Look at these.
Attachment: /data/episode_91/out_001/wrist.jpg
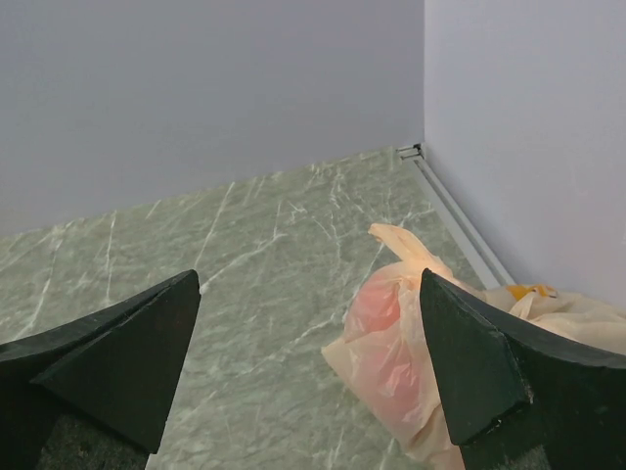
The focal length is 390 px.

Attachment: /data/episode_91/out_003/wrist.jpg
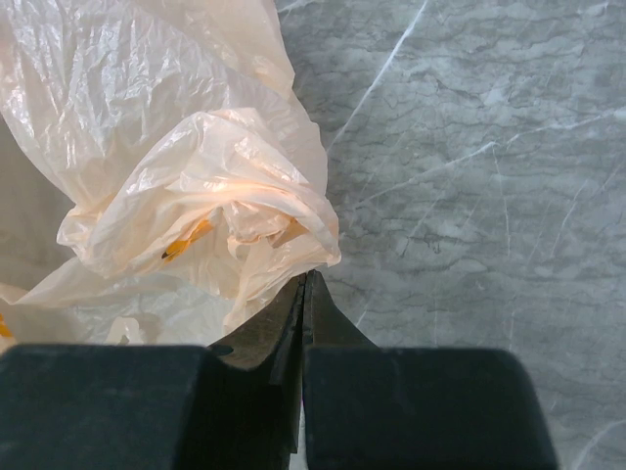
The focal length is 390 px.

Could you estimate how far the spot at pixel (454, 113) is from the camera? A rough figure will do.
24 cm

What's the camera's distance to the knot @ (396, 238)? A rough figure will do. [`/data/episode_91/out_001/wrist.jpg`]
41 cm

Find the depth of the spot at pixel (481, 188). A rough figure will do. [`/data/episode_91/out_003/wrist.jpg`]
23 cm

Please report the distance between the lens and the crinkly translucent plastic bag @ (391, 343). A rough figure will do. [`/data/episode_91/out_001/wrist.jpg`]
35 cm

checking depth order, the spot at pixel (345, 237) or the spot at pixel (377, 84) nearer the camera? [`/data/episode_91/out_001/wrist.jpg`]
the spot at pixel (345, 237)

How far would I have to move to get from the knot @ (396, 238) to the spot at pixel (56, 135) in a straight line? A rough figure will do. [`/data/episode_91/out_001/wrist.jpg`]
61 cm

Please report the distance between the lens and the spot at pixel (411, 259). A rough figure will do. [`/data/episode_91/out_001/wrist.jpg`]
38 cm

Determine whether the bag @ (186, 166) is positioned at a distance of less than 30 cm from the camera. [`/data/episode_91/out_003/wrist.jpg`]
yes

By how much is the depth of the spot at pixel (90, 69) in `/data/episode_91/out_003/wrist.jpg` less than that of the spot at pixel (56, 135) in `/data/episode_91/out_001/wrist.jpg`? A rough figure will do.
49 cm

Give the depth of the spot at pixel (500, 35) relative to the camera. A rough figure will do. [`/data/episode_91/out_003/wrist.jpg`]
24 cm

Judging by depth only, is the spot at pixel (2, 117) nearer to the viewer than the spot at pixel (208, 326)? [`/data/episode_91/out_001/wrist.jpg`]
no

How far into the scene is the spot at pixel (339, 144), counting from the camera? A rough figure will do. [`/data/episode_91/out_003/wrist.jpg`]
25 cm

